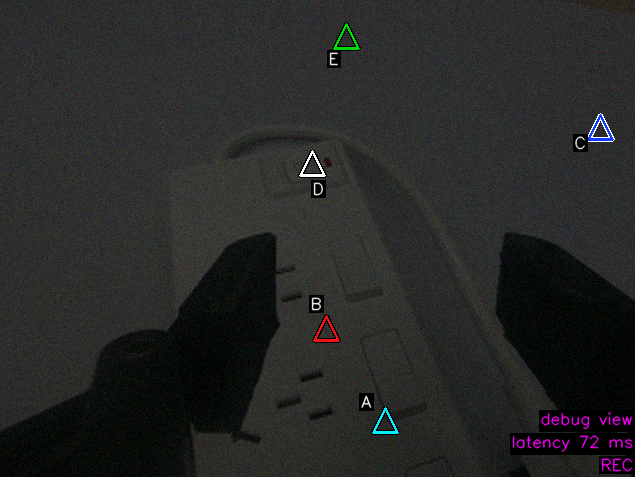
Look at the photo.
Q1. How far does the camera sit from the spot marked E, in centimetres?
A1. 32.5 cm

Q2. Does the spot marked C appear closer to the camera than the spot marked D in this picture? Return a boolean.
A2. false

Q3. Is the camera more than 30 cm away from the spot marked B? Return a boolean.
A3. false

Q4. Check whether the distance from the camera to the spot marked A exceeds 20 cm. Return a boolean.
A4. false

